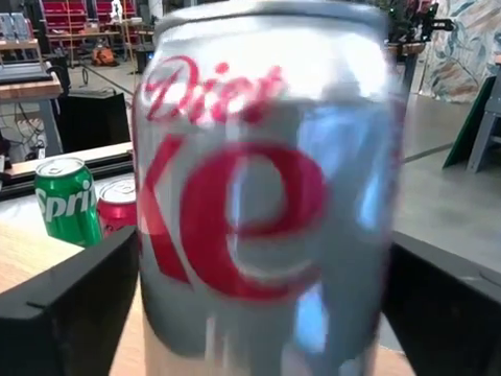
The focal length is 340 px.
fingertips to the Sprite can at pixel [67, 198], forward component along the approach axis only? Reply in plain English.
Along where the gripper points, the separation between its tips and the Sprite can at pixel [67, 198] is 26.1 cm.

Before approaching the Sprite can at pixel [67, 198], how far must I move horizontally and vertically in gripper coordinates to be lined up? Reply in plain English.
In the tool frame, pointing the fingers straight at the Sprite can at pixel [67, 198] calls for a shift of 18.6 cm to the left and 9.3 cm down.

